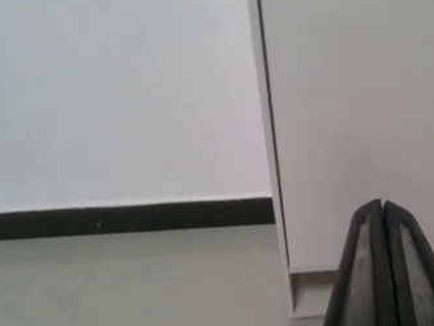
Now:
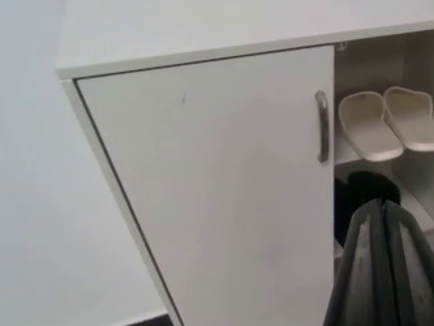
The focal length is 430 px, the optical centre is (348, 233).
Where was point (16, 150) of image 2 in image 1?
out of view
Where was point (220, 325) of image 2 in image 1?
[321, 161]
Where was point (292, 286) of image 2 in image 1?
[417, 130]
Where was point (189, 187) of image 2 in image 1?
out of view
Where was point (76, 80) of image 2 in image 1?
out of view
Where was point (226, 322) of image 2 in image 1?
[328, 160]
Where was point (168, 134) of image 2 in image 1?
out of view
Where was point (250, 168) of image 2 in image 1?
out of view
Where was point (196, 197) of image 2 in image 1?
out of view
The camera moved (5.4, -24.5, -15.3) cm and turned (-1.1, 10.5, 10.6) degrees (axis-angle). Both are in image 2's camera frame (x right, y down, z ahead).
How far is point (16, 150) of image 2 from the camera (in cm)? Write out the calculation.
Same point in image 1: out of view, so can't triangulate
Depth by eye ~ 69.4 cm
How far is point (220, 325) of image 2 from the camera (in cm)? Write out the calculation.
Same point in image 1: (321, 161)
Lens distortion: small
Corrected for the turn = (321, 161) rotated by (1.1, -10.5, -10.6) degrees = (226, 164)
Shift in y = 164 - 325 = -161 px
Pixels from centre = 164 - 233 = -69 px
Depth = (focal length * move down - pixels from centre * move ahead) / shift = (430 * (-24.5) - (-69) * (-15.3)) / (-161) = (-10535 - 1055.7) / (-161) = -11590.7 / (-161) = 72.0 cm
